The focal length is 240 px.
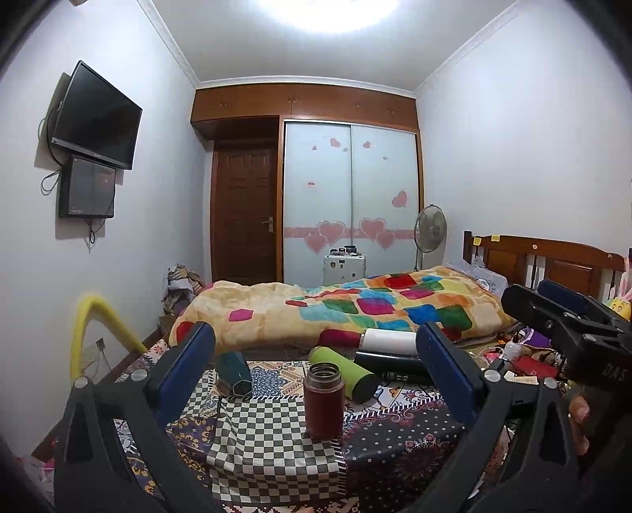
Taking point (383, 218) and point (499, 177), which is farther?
point (383, 218)

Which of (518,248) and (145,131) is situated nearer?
(518,248)

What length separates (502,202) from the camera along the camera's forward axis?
1291 mm

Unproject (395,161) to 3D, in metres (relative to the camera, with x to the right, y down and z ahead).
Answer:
(0.858, -1.008, 2.404)

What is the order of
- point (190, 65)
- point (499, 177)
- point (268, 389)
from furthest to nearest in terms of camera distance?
point (190, 65)
point (499, 177)
point (268, 389)

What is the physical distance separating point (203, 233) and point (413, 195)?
2.556 m

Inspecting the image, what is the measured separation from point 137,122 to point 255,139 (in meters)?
1.877

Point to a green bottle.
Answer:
(345,371)

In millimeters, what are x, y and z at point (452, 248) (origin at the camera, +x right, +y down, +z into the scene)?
(1247, -48, 1981)

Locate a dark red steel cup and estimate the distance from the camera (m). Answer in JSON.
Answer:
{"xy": [323, 400], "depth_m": 0.287}

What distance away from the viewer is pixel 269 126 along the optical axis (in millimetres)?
2440

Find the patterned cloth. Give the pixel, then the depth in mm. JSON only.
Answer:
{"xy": [273, 453], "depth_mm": 260}

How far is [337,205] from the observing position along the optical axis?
2.412 metres

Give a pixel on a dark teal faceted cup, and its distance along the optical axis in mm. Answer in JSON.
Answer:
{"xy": [234, 373], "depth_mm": 410}

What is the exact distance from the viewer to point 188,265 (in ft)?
7.724

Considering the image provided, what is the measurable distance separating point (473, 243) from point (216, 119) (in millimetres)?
2727

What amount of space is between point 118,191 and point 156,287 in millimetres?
848

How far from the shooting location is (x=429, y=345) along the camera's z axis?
10.2 cm

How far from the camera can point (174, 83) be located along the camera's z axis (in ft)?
5.004

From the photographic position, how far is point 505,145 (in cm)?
114.8

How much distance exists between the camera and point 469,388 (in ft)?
0.209

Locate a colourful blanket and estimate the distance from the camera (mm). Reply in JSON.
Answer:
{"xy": [355, 308], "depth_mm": 1011}

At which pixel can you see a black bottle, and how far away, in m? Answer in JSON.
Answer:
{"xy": [389, 364], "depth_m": 0.448}
